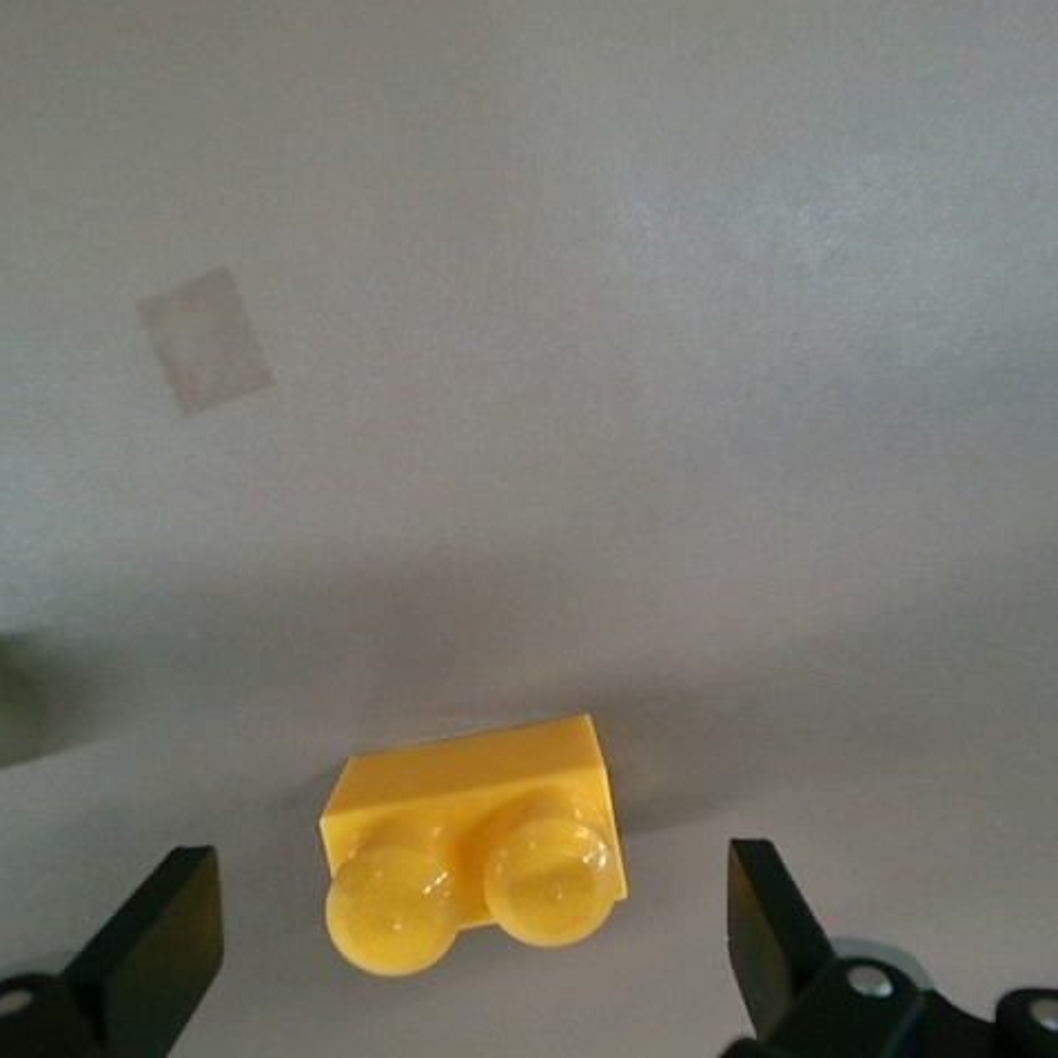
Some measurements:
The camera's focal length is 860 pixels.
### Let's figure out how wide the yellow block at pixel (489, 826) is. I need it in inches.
2.3

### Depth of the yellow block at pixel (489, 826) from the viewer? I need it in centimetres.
18.2

